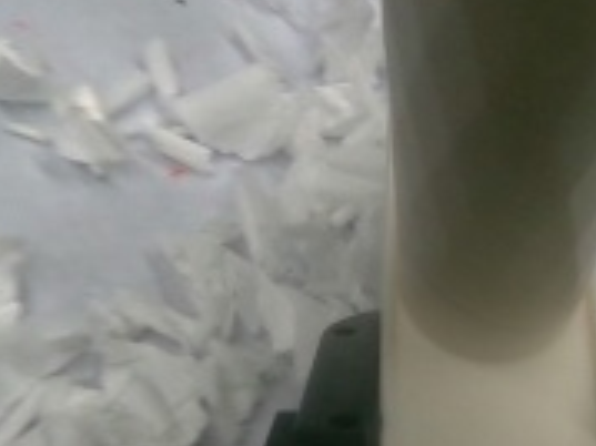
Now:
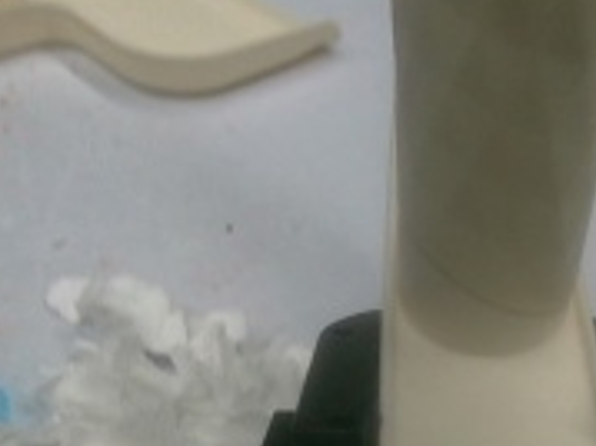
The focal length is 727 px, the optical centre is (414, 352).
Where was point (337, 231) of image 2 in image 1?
[311, 21]
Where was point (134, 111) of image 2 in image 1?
out of view
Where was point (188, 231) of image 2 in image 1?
out of view
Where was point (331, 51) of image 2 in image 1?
out of view
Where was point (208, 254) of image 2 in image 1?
[151, 30]
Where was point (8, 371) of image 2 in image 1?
out of view
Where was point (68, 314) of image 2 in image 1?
out of view
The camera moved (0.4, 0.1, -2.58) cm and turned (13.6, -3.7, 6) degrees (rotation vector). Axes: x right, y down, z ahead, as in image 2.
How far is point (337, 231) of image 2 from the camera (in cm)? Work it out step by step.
Match in image 1: (311, 21)
Lens distortion: small
With the camera's turn undone = (311, 21) rotated by (-13.6, 3.7, -6) degrees = (342, 223)
Parallax in y = 223 - 231 = -8 px, too small to triangulate
Depth by eye ≈ 26.6 cm
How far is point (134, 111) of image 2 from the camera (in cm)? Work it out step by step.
Match in image 1: out of view, so can't triangulate
Depth by eye ≈ 29.5 cm
